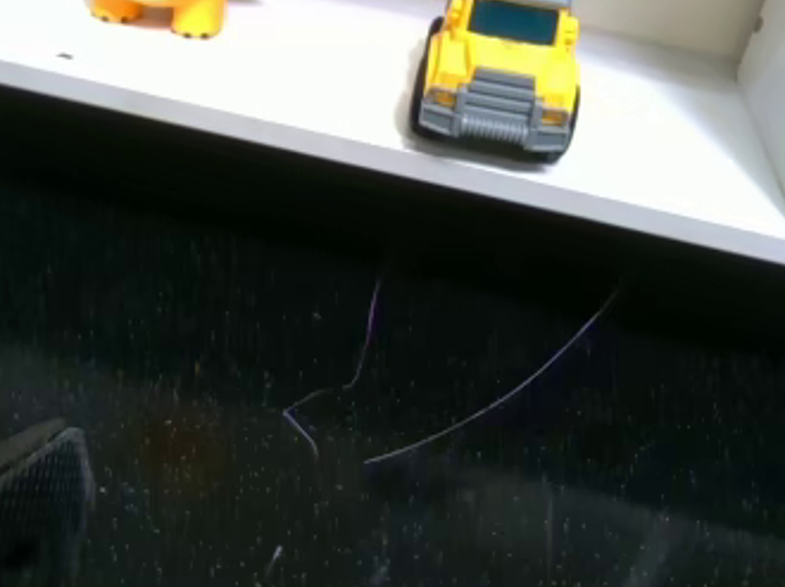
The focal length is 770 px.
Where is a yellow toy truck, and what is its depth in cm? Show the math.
Pixel: (500, 77)
Endpoints: (434, 27), (574, 54)
Size in the image = √((574 − 434)² + (54 − 27)²) = 143 px
Physical size ≈ 5.3 cm
Distance from the camera = focal length × physical size ÷ size in the image = 770 × 5.3 ÷ 143 = 28.5 cm
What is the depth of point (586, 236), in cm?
45.1
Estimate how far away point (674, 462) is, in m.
0.32
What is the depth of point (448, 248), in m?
0.42
